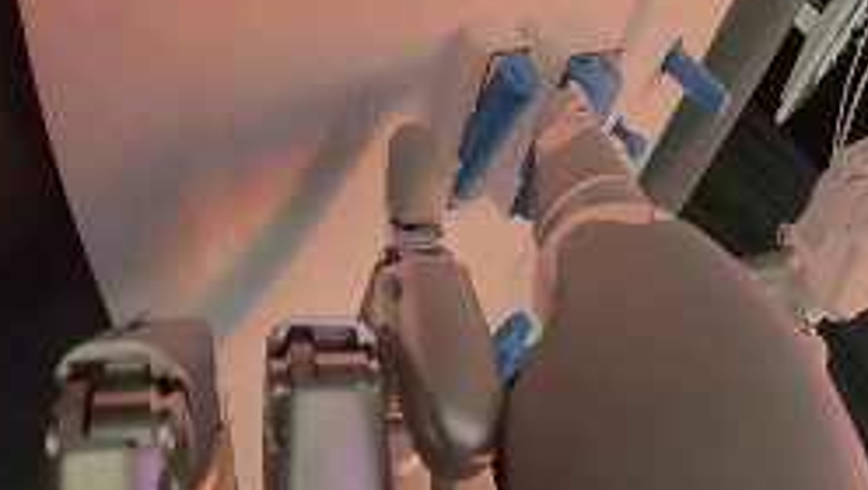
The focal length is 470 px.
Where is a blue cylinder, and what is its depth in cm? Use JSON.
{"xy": [512, 89], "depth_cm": 13.6}
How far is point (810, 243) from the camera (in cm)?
34.8
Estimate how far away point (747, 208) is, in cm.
171.7
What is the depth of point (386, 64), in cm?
12.6
